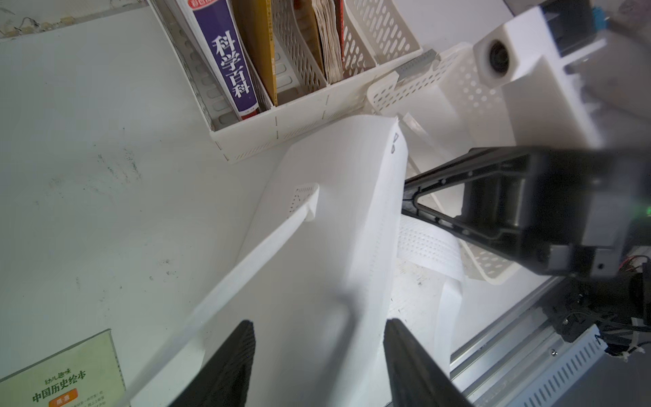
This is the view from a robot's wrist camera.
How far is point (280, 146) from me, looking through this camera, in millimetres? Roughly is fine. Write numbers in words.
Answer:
three hundred seventy-one millimetres
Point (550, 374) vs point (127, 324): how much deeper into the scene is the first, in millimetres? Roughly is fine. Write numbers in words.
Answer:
sixty-two millimetres
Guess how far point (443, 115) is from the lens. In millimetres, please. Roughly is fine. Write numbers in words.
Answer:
four hundred twenty-eight millimetres
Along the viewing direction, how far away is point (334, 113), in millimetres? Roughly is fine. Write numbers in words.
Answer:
three hundred sixty-seven millimetres
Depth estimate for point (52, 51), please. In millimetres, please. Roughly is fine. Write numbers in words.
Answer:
three hundred fifty-five millimetres
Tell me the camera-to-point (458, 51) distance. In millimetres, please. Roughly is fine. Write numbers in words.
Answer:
three hundred sixty millimetres
